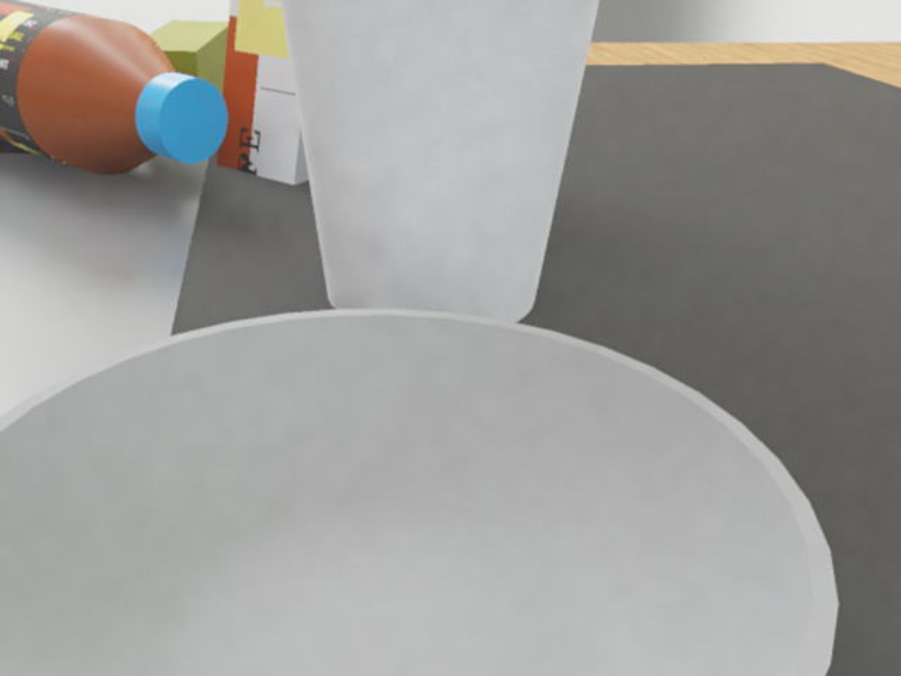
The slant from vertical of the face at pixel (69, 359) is 90°.
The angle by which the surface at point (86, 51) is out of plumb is 48°.
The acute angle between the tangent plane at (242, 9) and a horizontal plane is 78°.
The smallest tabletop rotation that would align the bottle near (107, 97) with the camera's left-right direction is 38°.
